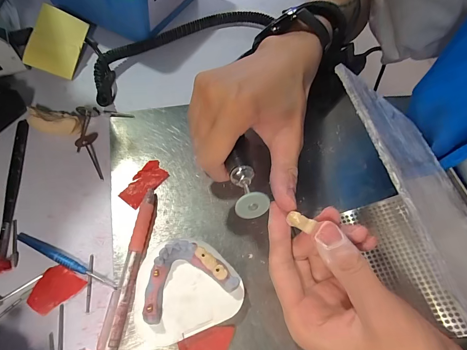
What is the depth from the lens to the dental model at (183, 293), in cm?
20.7
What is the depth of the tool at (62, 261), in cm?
23.0
